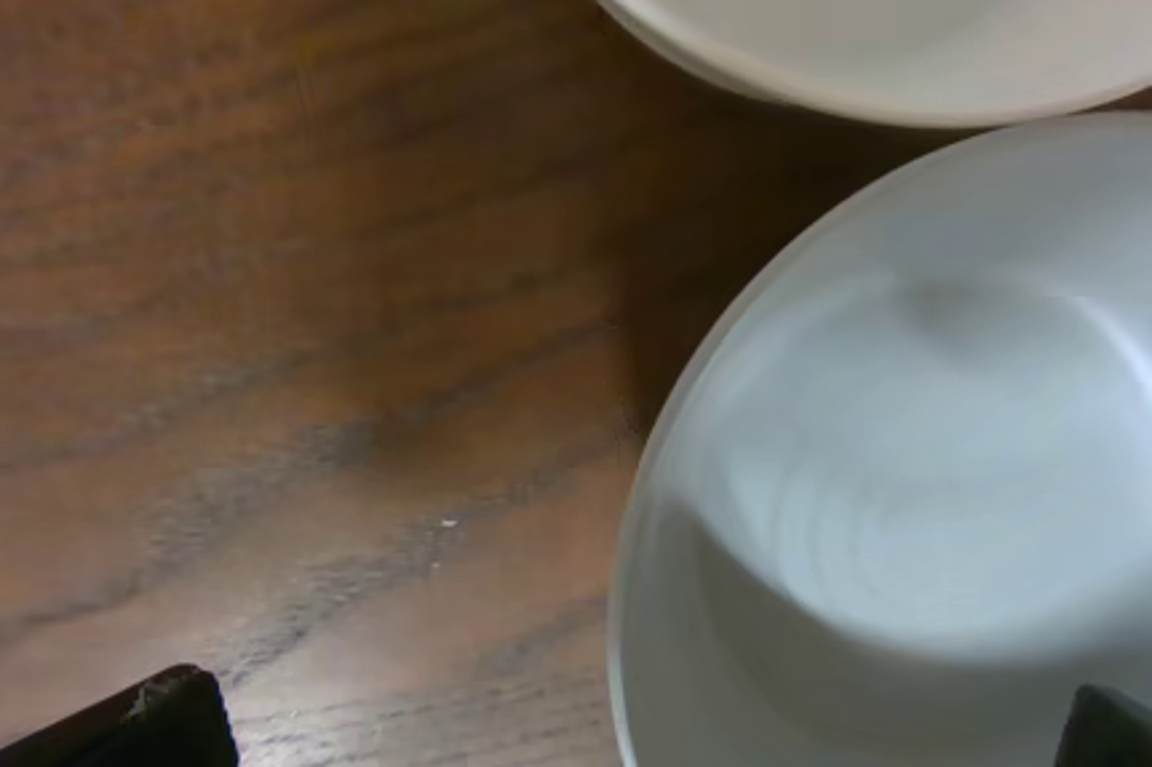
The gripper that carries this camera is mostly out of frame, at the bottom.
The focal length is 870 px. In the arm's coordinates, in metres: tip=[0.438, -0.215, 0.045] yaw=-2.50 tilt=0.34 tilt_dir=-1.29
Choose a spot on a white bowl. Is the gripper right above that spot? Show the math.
White bowl: pixel (1075, 434)
Spot straight below the gripper: (619, 710)
Error right in the picture ≈ 0.085 m
Error up in the picture ≈ 0.029 m
Picture right, in the arm's axes = (cos(yaw), sin(yaw)) = (cos(-2.50), sin(-2.50)) = (-0.801, -0.598)
Picture up, in the arm's axes = (-sin(yaw), cos(yaw)) = (0.598, -0.801)
Move = error right × picture right + error up × picture up = 0.085 × (-0.801, -0.598) + 0.029 × (0.598, -0.801) = (-0.051, -0.074) m
Target = tip + move = (0.438, -0.215) + (-0.051, -0.074) = (0.387, -0.289) m
Distance to move = √((-0.051)² + (-0.074)²) = 0.090 m
Lined up (within 0.02 m)? 0.090 ≥ 0.02, so no
